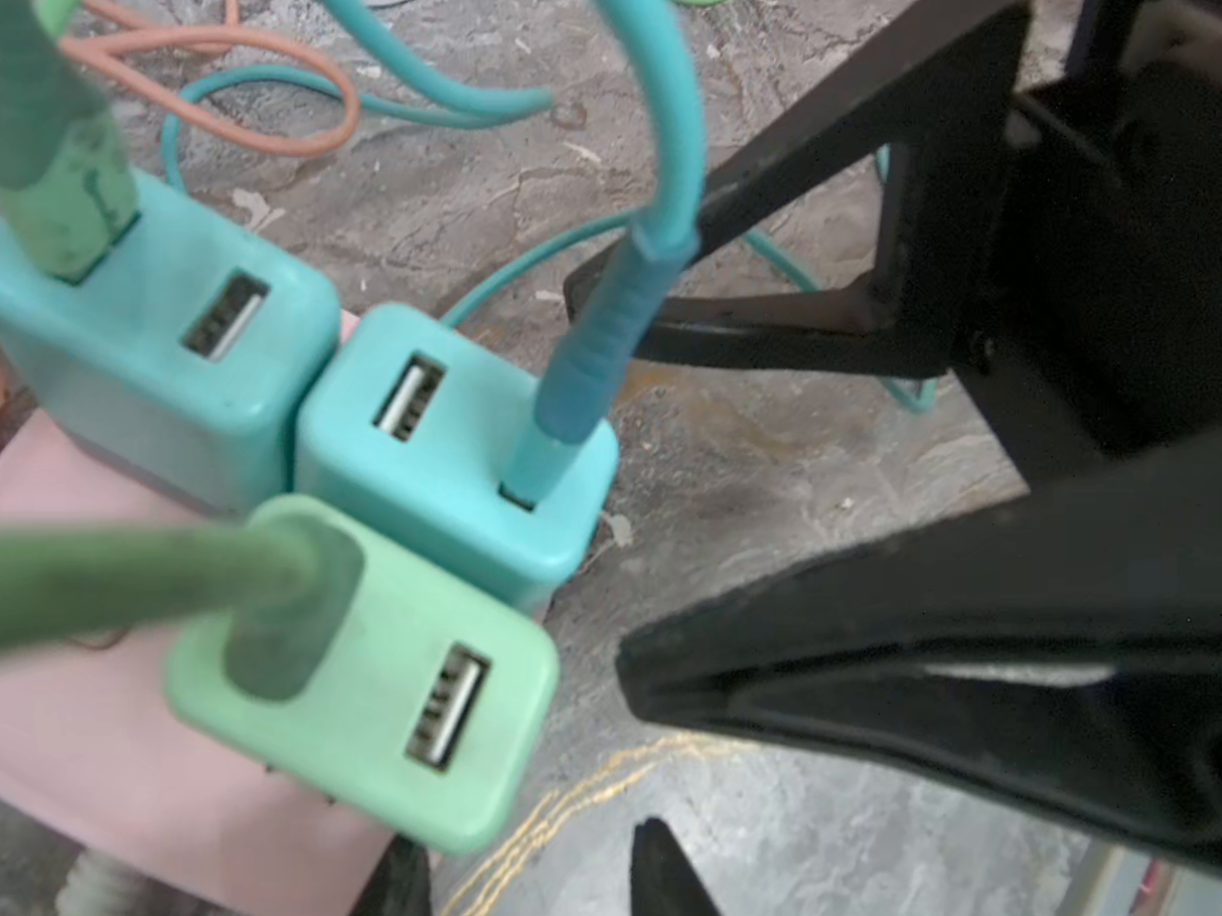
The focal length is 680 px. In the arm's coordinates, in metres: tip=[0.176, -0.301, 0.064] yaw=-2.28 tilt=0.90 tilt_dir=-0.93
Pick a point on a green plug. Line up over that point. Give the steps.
Green plug: pixel (48, 147)
Going straight down, the gripper lands at: (456, 835)
Error right in the image ≈ -0.060 m
Error up in the image ≈ 0.063 m
Image right, in the arm's axes = (cos(yaw), sin(yaw)) = (cos(-2.28), sin(-2.28)) = (-0.651, -0.759)
Image up, in the arm's axes = (-sin(yaw), cos(yaw)) = (0.759, -0.651)
Move = error right * image right + error up * image up = -0.060 * (-0.651, -0.759) + 0.063 * (0.759, -0.651) = (0.087, 0.005) m
Target = tip + move = (0.176, -0.301) + (0.087, 0.005) = (0.263, -0.296) m
Distance to move = sqrt(0.087^2 + 0.005^2) = 0.087 m
Lined up before moving (within 0.02 m)? 0.087 >= 0.02, so no
